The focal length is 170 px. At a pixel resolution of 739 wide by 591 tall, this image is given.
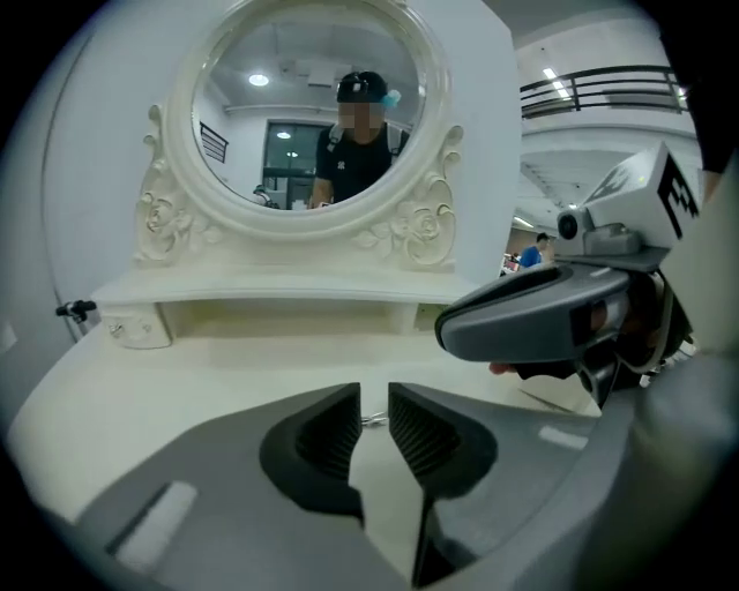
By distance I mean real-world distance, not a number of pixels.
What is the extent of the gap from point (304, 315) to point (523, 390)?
1.252 ft

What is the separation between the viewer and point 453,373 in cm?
22.5

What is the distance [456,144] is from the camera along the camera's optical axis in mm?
268

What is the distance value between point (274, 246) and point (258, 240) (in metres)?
0.03

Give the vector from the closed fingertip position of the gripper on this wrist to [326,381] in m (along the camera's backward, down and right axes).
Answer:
(-0.082, 0.046, -0.061)

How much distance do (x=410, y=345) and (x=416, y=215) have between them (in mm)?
238

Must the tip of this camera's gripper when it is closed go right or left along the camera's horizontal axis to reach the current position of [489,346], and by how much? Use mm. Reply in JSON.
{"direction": "right", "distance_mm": 48}

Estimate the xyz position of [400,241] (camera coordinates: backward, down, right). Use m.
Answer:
(-0.327, -0.109, 0.057)

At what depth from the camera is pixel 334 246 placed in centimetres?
30.1

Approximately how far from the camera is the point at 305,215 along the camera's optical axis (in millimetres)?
254

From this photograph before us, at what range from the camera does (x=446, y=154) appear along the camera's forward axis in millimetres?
268

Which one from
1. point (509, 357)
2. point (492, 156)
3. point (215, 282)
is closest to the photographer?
point (509, 357)

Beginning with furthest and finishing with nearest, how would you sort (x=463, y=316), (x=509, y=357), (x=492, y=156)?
(x=492, y=156) → (x=463, y=316) → (x=509, y=357)

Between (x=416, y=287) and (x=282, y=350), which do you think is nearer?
(x=282, y=350)

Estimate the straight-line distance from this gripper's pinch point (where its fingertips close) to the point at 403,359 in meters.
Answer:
0.14

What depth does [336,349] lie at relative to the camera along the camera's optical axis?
0.25 meters

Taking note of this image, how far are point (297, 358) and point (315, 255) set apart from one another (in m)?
0.18

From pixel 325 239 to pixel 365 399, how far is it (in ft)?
0.82

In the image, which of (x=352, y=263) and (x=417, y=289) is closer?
(x=417, y=289)

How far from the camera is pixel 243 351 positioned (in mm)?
207

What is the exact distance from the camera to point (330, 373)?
205 millimetres

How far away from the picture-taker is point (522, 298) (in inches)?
2.74

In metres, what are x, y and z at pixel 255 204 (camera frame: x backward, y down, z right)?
(-0.235, -0.152, -0.188)

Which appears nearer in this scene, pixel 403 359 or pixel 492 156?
pixel 403 359

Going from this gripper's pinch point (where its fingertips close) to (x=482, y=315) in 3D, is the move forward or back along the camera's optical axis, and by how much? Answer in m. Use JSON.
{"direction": "back", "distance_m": 0.032}

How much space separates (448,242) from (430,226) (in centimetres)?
7.2

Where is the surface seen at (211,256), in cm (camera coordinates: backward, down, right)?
(-24.0, -7.2, -27.9)
